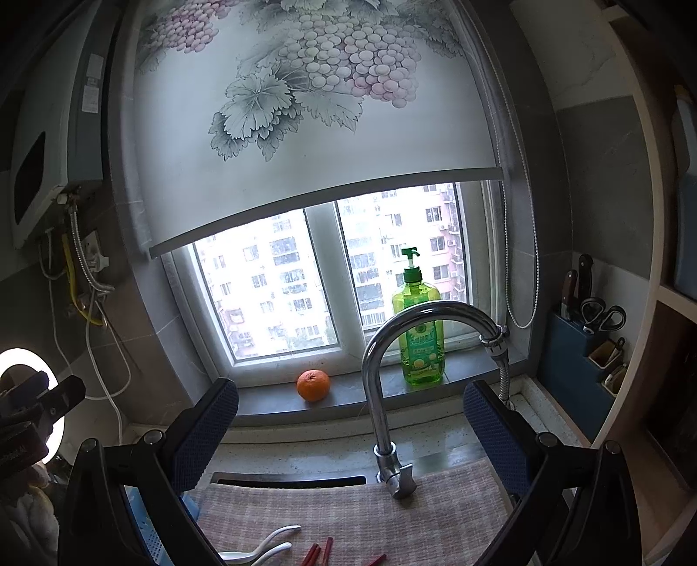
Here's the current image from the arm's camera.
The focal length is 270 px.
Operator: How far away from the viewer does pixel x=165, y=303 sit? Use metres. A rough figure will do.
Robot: ~0.52 metres
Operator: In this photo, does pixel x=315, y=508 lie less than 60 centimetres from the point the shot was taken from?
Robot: yes
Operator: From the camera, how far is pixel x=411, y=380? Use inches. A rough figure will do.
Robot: ~21 inches
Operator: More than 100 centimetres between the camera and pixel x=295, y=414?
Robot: no
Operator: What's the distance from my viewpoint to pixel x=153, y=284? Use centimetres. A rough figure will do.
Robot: ~49 centimetres
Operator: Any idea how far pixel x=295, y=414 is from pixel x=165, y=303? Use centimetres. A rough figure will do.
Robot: ~39 centimetres
